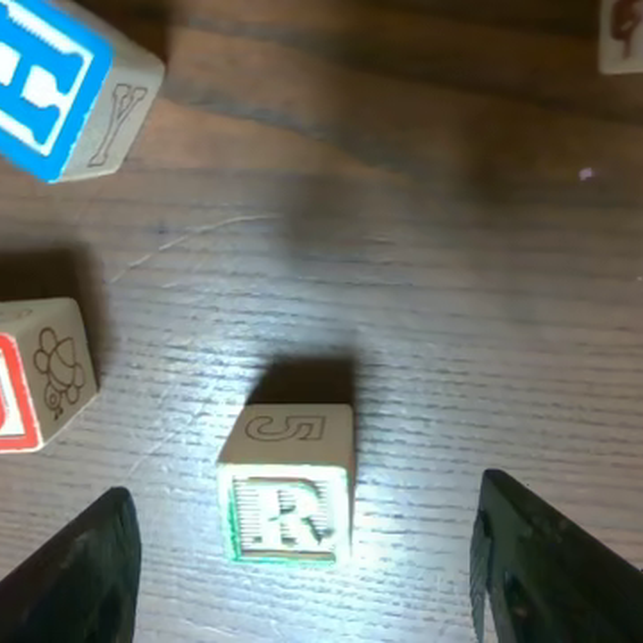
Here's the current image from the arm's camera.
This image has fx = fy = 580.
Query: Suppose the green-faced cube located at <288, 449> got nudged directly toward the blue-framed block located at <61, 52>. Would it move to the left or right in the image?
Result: left
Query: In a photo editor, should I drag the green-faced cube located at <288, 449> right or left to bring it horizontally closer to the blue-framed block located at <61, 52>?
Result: left
